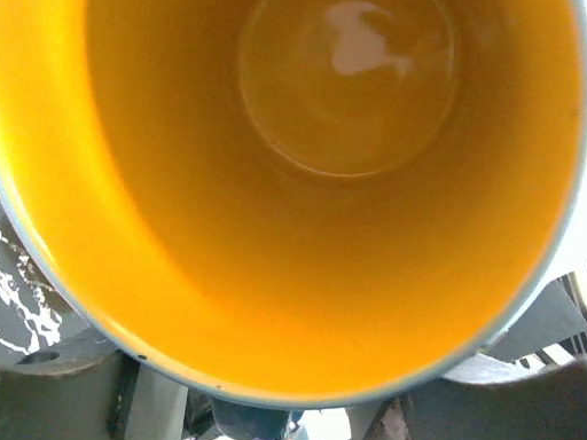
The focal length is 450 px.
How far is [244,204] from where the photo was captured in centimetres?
11.8

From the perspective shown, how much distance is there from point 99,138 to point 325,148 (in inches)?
2.99

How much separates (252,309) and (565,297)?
1041 mm

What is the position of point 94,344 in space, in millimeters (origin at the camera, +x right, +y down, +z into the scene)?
(-37, 23, 81)

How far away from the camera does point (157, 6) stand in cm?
9.7

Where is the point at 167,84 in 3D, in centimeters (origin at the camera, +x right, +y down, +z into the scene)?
(-3.1, -3.3, 10.9)

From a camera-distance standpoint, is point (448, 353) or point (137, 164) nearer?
point (448, 353)

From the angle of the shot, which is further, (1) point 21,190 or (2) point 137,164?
(2) point 137,164

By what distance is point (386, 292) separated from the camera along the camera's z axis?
0.085 m

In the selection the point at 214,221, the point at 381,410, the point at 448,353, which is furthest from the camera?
the point at 214,221

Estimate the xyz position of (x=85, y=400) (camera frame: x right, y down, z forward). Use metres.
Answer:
(-0.026, 0.023, 0.055)

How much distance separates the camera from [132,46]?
0.095 m

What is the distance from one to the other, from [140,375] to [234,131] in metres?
0.078

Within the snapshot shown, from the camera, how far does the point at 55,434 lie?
0.174 ft

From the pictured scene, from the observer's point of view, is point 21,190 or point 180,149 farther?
point 180,149

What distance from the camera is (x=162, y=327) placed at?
0.239ft

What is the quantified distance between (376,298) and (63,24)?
0.075m

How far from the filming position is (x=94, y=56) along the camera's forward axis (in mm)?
84

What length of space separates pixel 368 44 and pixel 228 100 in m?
0.046

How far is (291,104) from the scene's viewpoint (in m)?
0.143

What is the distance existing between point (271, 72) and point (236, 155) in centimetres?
3.1

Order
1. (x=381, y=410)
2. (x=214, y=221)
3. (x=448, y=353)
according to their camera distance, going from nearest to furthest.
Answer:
1. (x=448, y=353)
2. (x=381, y=410)
3. (x=214, y=221)

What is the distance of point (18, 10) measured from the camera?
6.8 centimetres
